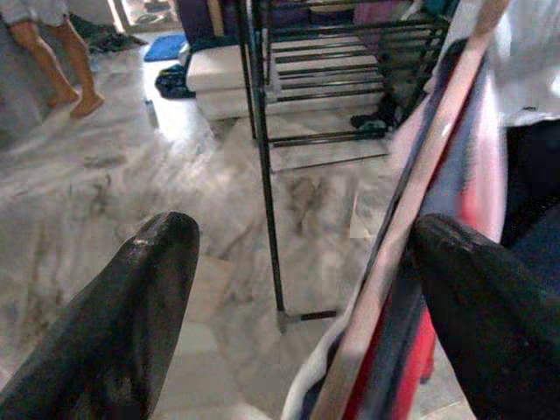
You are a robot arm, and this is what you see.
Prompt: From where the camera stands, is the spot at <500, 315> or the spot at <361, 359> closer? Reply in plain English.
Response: Out of the spot at <500, 315> and the spot at <361, 359>, closest to the camera is the spot at <500, 315>.

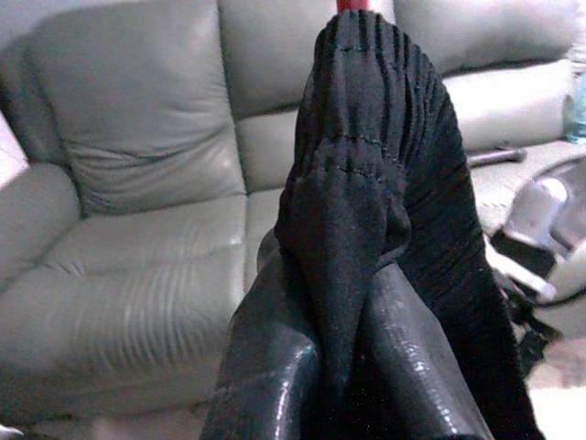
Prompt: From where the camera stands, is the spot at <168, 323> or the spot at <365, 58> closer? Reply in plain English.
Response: Out of the spot at <168, 323> and the spot at <365, 58>, closest to the camera is the spot at <365, 58>.

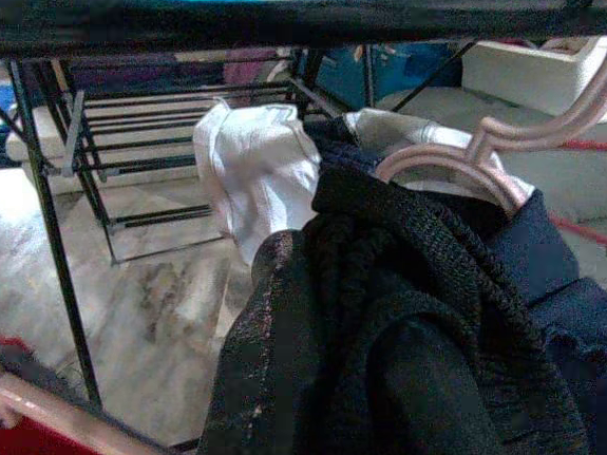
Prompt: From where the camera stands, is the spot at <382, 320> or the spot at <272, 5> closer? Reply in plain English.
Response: Out of the spot at <382, 320> and the spot at <272, 5>, closest to the camera is the spot at <382, 320>.

